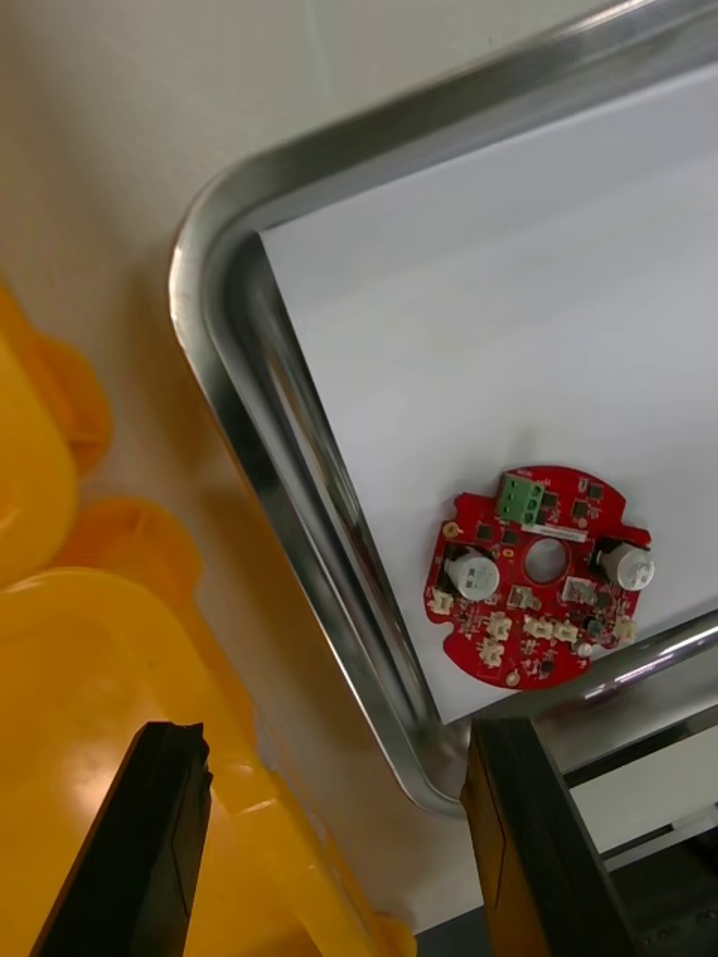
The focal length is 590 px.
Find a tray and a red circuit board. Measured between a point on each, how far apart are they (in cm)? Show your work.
Tray: at (228, 307), depth ≈ 17.1 cm
Red circuit board: at (579, 603), depth ≈ 23.3 cm
Gap in the image plane ≈ 16.2 cm
Depth gap = 23.3 - 17.1 = 6.2 cm
Straight-line distance = sqrt(gap in the image plane^2 + depth gap^2) = sqrt(16.2^2 + 6.2^2) = 17.3 cm
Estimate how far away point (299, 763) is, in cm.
25.2
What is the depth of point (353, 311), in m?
0.194
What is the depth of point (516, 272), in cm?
19.8
